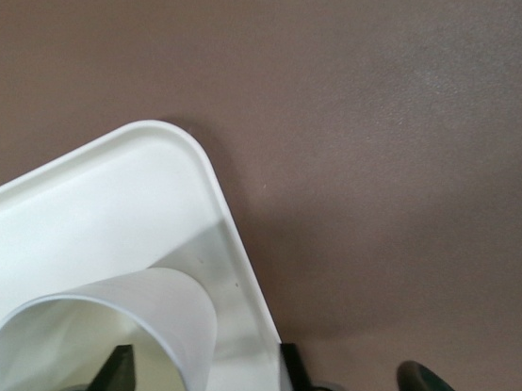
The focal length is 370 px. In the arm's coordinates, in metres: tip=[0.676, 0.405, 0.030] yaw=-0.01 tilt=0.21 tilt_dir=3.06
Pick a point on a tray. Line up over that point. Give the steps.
Tray: at (114, 196)
Spot straight below the gripper: (209, 351)
Error right in the picture ≈ -0.057 m
Error up in the picture ≈ 0.072 m
Picture right, in the arm's axes = (cos(yaw), sin(yaw)) = (cos(-0.01), sin(-0.01)) = (1.000, -0.010)
Picture up, in the arm's axes = (-sin(yaw), cos(yaw)) = (0.010, 1.000)
Move = error right × picture right + error up × picture up = -0.057 × (1.000, -0.010) + 0.072 × (0.010, 1.000) = (-0.056, 0.073) m
Target = tip + move = (0.676, 0.405) + (-0.056, 0.073) = (0.620, 0.478) m
Length of the move = √((-0.056)² + 0.073²) = 0.092 m
Lined up already (within 0.02 m)? 0.092 ≥ 0.02, so no
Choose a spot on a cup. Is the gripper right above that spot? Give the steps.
Cup: at (105, 328)
Spot straight below the gripper: (209, 351)
Error right in the picture ≈ -0.055 m
Error up in the picture ≈ 0.006 m
Picture right, in the arm's axes = (cos(yaw), sin(yaw)) = (cos(-0.01), sin(-0.01)) = (1.000, -0.010)
Picture up, in the arm's axes = (-sin(yaw), cos(yaw)) = (0.010, 1.000)
Move = error right × picture right + error up × picture up = -0.055 × (1.000, -0.010) + 0.006 × (0.010, 1.000) = (-0.055, 0.007) m
Target = tip + move = (0.676, 0.405) + (-0.055, 0.007) = (0.621, 0.412) m
Length of the move = √((-0.055)² + 0.007²) = 0.055 m
Lined up (within 0.02 m)? 0.055 ≥ 0.02, so no
